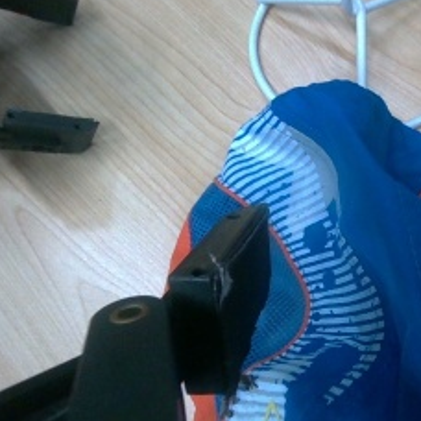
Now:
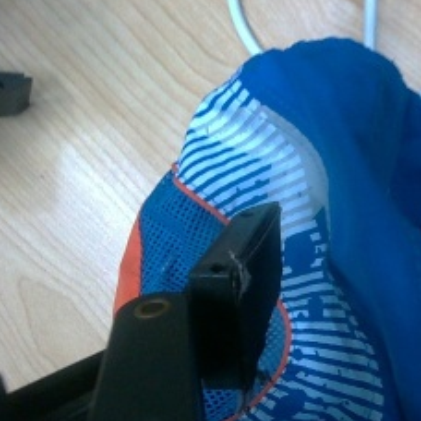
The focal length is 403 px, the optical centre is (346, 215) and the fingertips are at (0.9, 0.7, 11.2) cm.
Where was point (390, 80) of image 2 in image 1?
[379, 107]
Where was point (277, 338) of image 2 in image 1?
[299, 307]
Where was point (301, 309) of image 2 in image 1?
[317, 282]
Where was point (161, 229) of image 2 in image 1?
[207, 225]
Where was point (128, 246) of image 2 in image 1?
[178, 242]
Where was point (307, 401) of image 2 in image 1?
[326, 342]
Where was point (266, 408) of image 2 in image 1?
[294, 351]
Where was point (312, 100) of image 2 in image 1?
[326, 121]
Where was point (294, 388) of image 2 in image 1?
[315, 337]
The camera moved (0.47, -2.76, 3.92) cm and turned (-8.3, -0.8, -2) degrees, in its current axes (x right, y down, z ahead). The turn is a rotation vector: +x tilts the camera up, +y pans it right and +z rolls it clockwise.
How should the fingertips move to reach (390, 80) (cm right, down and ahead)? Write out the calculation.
Same point in image 1: (379, 107)
Lens distortion: small
With the camera's turn undone = (379, 107) rotated by (8.3, 0.8, 2) degrees = (392, 43)
Parallax in y = 43 - 80 = -37 px
Pixels from centre = 43 - 215 = -172 px
Depth = (focal length · move down - pixels from centre · move ahead) / parallax = (403 · (-2.76) - (-172) · 3.92) / (-37) = (-1112.28 - (-674.24)) / (-37) = -438.04 / (-37) = 11.8 cm
Right of the camera = (x - centre x) · depth / focal length = (390 - 346) · 11.8 / 403 = 1.3 cm
Down from the camera = (y - centre y) · depth / focal length = (80 - 215) · 11.8 / 403 = -4.0 cm
From the fingertips = (right, down, depth) - fingertips = (1.3, -4.0, 11.8) - (0.9, 0.7, 11.2) = (0.4, -4.7, 0.6) cm
Is that point where the fingertips would close? no
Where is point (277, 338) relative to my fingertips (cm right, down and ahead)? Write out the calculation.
Same point in image 1: (299, 307)
Lens distortion: small
With the camera's turn undone = (299, 307) rotated by (8.3, 0.8, 2) degrees = (304, 246)
Parallax in y = 246 - 338 = -92 px
Pixels from centre = 246 - 215 = 31 px
Depth = (focal length · move down - pixels from centre · move ahead) / parallax = (403 · (-2.76) - 31 · 3.92) / (-92) = (-1112.28 - 121.52) / (-92) = -1233.8 / (-92) = 13.4 cm
Right of the camera = (x - centre x) · depth / focal length = (277 - 346) · 13.4 / 403 = -2.3 cm
Down from the camera = (y - centre y) · depth / focal length = (338 - 215) · 13.4 / 403 = 4.1 cm
From the fingertips = (right, down, depth) - fingertips = (-2.3, 4.1, 13.4) - (0.9, 0.7, 11.2) = (-3.2, 3.4, 2.2) cm
Is that point where the fingertips would close? no
